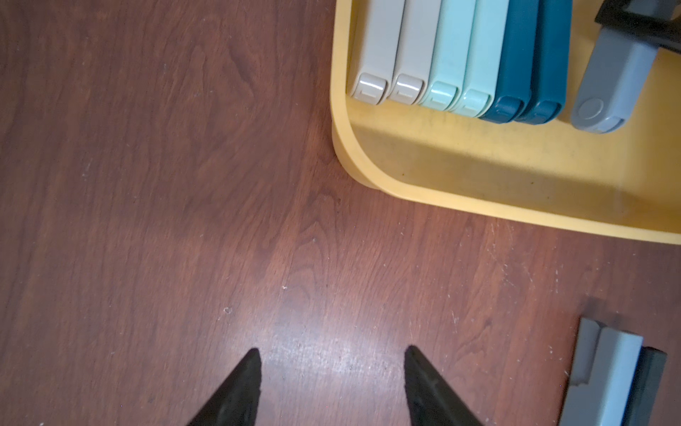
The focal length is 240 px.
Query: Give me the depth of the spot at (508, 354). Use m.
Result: 0.237m.
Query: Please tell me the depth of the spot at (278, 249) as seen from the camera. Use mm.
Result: 188mm.
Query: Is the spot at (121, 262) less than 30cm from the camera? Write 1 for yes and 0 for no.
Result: 1
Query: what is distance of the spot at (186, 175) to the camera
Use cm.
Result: 17.4cm.
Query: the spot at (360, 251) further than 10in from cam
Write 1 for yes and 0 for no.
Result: 0
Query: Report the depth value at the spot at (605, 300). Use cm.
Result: 25.9cm.
